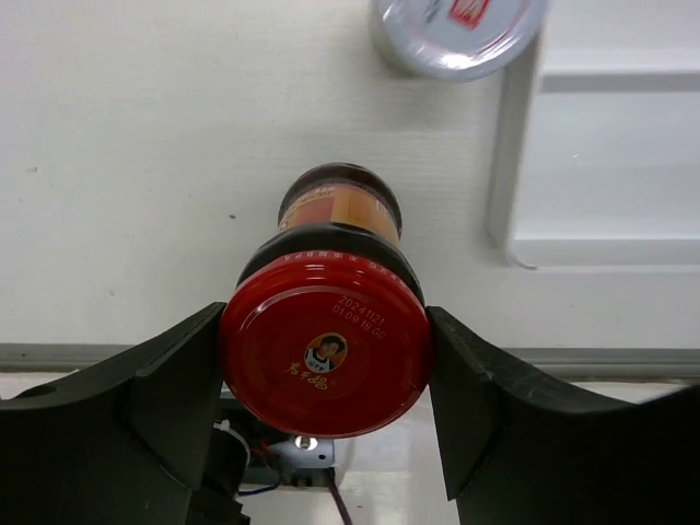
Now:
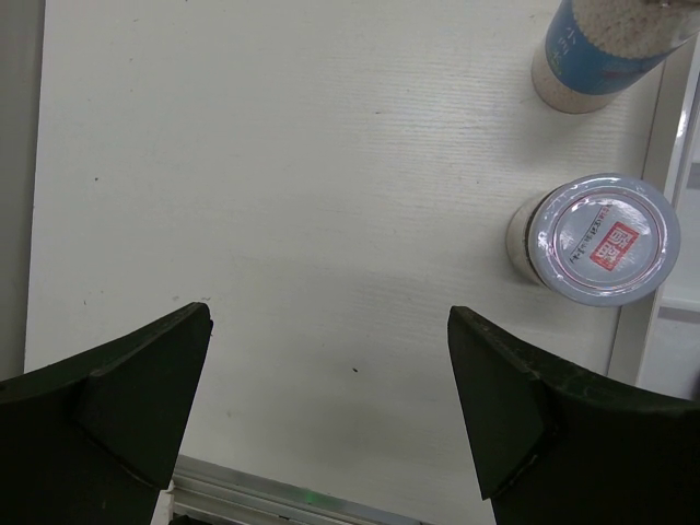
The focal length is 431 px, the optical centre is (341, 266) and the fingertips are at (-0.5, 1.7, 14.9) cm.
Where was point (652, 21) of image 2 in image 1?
out of view
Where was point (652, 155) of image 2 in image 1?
out of view
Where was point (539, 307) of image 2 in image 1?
[419, 104]
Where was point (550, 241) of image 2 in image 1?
[399, 4]
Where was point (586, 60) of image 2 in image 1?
out of view
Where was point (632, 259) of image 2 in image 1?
[500, 5]
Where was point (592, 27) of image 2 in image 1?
out of view
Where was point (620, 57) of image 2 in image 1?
out of view
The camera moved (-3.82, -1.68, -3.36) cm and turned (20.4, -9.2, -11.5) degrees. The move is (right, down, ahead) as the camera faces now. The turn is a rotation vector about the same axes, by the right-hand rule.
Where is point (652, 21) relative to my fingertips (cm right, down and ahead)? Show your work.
Match in image 1: out of view, so can't triangulate
Depth by eye ≈ 16.2 cm
Right of the camera = (x - centre x) × depth / focal length = (652 - 341) × 16.2 / 431 = 11.7 cm
Down from the camera = (y - centre y) × depth / focal length = (21 - 266) × 16.2 / 431 = -9.2 cm
Offset = (right, down, depth) - fingertips = (11.7, -9.2, 16.2) - (-0.5, 1.7, 14.9) = (12.2, -10.9, 1.3) cm
Would the fingertips close on that exact spot? no
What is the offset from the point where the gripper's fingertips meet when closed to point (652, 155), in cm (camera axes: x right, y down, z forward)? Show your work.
Match in image 1: out of view, so can't triangulate
Depth by eye ≈ 25.6 cm
Right of the camera ≈ 18.7 cm
Down from the camera ≈ -6.7 cm
Offset = (right, down, depth) - fingertips = (18.7, -6.7, 25.6) - (-0.5, 1.7, 14.9) = (19.2, -8.4, 10.7) cm
Would the fingertips close on that exact spot? no
